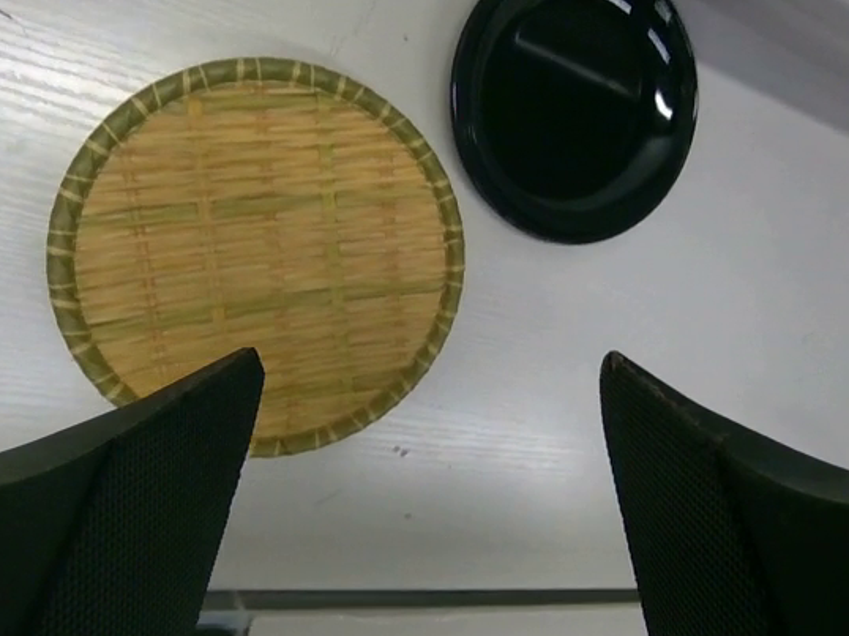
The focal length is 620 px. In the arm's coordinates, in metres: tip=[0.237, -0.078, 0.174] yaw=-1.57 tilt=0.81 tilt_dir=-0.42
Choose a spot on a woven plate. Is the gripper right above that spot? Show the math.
Woven plate: pixel (256, 204)
Going straight down, the gripper lands at: (307, 274)
Offset right in the image ~ -0.023 m
Offset up in the image ~ 0.033 m
Image right, in the arm's axes = (cos(yaw), sin(yaw)) = (cos(-1.57), sin(-1.57)) = (0.001, -1.000)
Image up, in the arm's axes = (-sin(yaw), cos(yaw)) = (1.000, 0.001)
Move = offset right * image right + offset up * image up = -0.023 * (0.001, -1.000) + 0.033 * (1.000, 0.001) = (0.033, 0.023) m
Goal = tip + move = (0.237, -0.078) + (0.033, 0.023) = (0.270, -0.055) m
Distance to move = sqrt(0.033**2 + 0.023**2) = 0.040 m
Lined up (within 0.02 m)? 0.040 >= 0.02, so no
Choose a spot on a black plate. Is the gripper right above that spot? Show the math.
Black plate: pixel (575, 70)
Going straight down, the gripper lands at: (307, 274)
Offset right in the image ~ 0.140 m
Offset up in the image ~ 0.103 m
Image right, in the arm's axes = (cos(yaw), sin(yaw)) = (cos(-1.57), sin(-1.57)) = (0.001, -1.000)
Image up, in the arm's axes = (-sin(yaw), cos(yaw)) = (1.000, 0.001)
Move = offset right * image right + offset up * image up = 0.140 * (0.001, -1.000) + 0.103 * (1.000, 0.001) = (0.103, -0.140) m
Goal = tip + move = (0.237, -0.078) + (0.103, -0.140) = (0.340, -0.218) m
Distance to move = sqrt(0.103**2 + (-0.140)**2) = 0.174 m
Lined up (within 0.02 m)? 0.174 >= 0.02, so no
